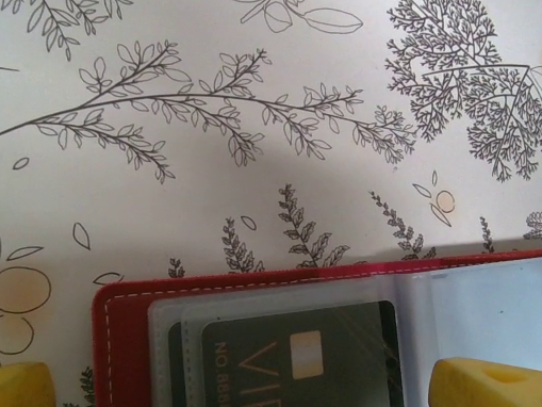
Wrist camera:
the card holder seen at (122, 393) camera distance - 8.7 cm.
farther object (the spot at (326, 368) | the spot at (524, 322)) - The spot at (524, 322).
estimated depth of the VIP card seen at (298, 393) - 9.8 cm.
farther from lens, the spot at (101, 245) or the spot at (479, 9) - The spot at (479, 9).
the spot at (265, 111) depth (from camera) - 12.0 cm.
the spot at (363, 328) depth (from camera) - 10.8 cm.
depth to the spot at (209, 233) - 10.9 cm.
